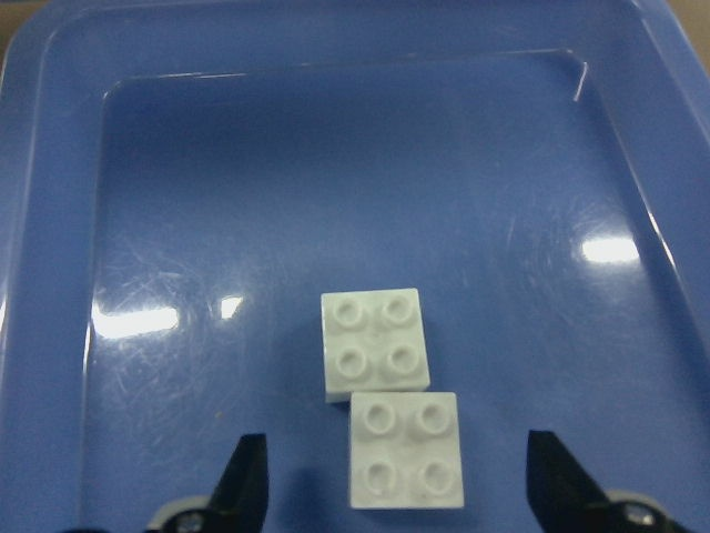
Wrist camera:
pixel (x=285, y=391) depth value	0.175 metres.
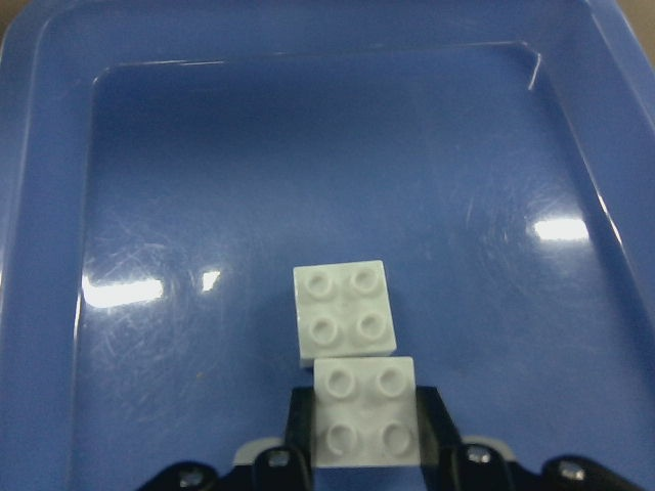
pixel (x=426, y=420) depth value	0.139 metres.
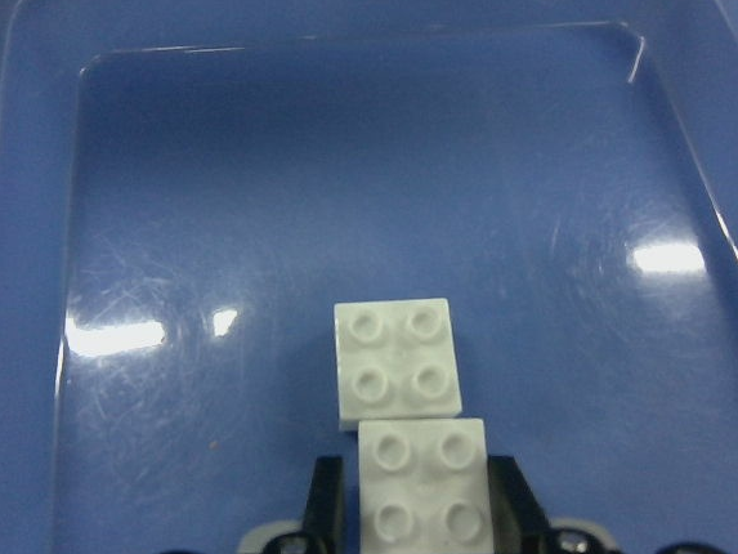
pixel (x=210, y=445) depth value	0.170 metres.
